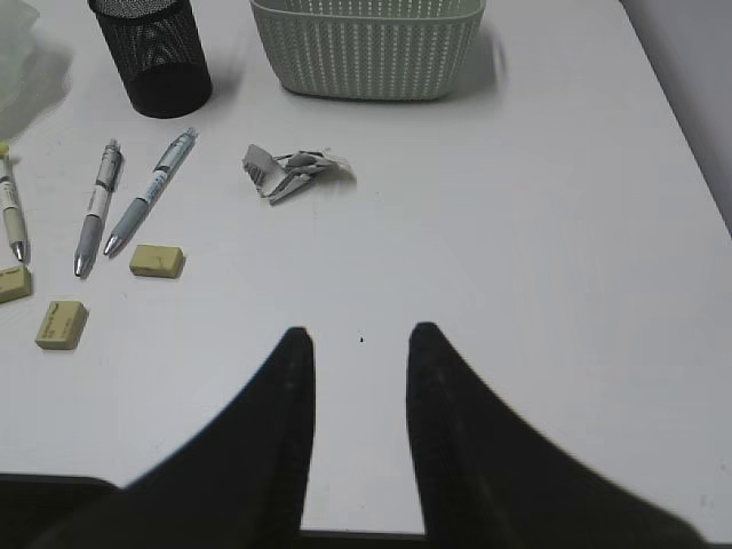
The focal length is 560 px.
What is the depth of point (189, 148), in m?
0.493
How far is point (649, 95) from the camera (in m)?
0.529
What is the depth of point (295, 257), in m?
0.416
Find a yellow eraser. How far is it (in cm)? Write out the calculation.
Position in the image: (64, 320)
Opposite edges: (53, 349), (70, 301)
Span in the image = sqrt((70 - 53)^2 + (349 - 301)^2) = 51 px
Actual span ≈ 3.3 cm
Depth = focal length * actual span / span in the image = 560 * 3.3 / 51 = 36.2 cm
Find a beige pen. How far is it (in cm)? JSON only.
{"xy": [8, 197], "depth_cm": 45.3}
